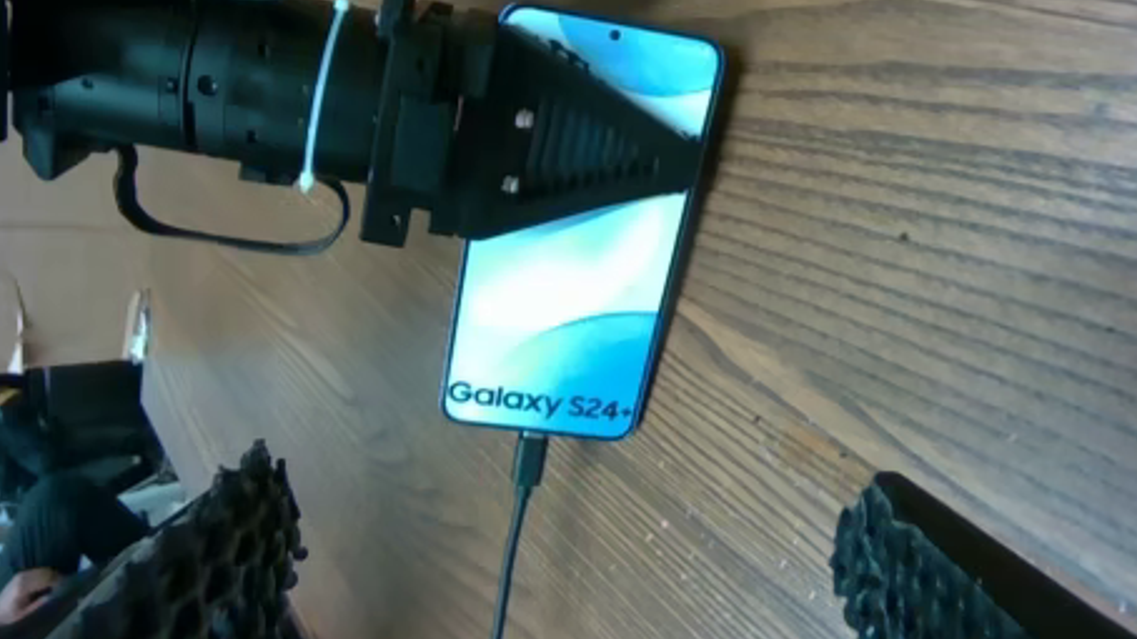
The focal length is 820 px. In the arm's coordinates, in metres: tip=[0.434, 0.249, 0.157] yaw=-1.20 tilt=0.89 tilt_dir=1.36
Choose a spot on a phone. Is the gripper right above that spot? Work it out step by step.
Phone: pixel (567, 281)
Spot straight below the gripper: (1052, 355)
Error right in the image ≈ -0.152 m
Error up in the image ≈ 0.012 m
Image right, in the arm's axes = (cos(yaw), sin(yaw)) = (cos(-1.20), sin(-1.20)) = (0.362, -0.932)
Image up, in the arm's axes = (-sin(yaw), cos(yaw)) = (0.932, 0.362)
Move = error right * image right + error up * image up = -0.152 * (0.362, -0.932) + 0.012 * (0.932, 0.362) = (-0.044, 0.146) m
New position = tip + move = (0.434, 0.249) + (-0.044, 0.146) = (0.390, 0.395) m
Length of the move = sqrt((-0.044)^2 + 0.146^2) = 0.152 m
Lined up (within 0.02 m)? 0.152 >= 0.02, so no
